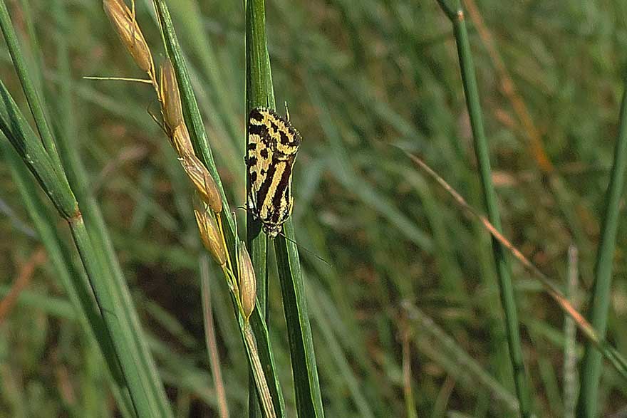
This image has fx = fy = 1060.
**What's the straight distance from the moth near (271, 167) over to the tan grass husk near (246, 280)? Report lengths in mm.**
14 millimetres

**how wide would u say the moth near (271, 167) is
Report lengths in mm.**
4 millimetres

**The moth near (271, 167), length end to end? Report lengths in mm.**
12 millimetres

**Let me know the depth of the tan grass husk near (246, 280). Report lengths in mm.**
92 millimetres

